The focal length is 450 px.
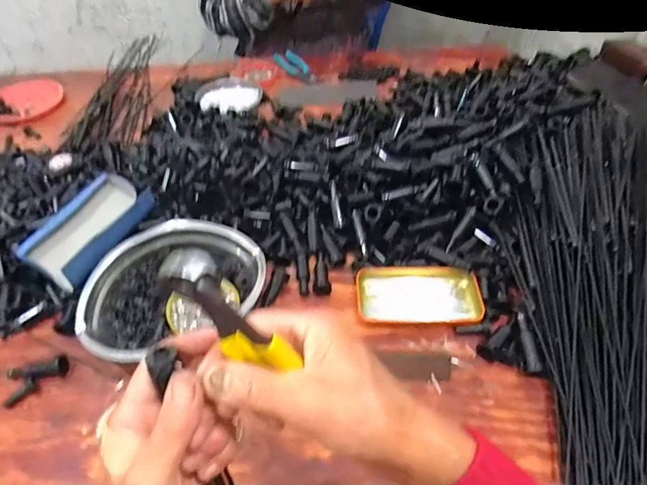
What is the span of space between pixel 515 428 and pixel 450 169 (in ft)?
1.13

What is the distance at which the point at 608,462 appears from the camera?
42.5 centimetres

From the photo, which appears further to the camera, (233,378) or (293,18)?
(293,18)

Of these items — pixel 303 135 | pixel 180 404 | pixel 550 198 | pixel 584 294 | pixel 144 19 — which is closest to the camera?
pixel 180 404

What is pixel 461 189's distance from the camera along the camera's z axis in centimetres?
64.2

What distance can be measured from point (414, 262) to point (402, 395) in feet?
1.22

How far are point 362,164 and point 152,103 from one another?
0.56 metres

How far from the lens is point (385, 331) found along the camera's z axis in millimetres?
549

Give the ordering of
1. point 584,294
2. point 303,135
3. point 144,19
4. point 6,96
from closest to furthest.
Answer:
point 584,294 < point 303,135 < point 6,96 < point 144,19

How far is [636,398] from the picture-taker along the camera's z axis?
1.504ft

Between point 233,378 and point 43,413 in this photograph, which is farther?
point 43,413

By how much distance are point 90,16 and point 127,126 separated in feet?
4.76

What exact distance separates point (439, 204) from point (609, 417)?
307 millimetres

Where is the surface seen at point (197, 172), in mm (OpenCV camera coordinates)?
(-187, -103, 656)

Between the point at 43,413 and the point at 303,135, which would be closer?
the point at 43,413

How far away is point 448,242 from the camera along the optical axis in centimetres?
62.1

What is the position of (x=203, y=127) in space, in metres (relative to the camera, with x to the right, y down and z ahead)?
(-0.217, -0.208, 0.802)

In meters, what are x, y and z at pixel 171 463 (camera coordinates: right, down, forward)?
(-0.080, 0.116, 0.233)

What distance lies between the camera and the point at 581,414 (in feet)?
1.49

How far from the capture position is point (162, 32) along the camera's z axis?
1895mm

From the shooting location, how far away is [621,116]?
0.69 metres

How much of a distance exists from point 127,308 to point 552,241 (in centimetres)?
53.0

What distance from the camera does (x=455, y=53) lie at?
3.554ft
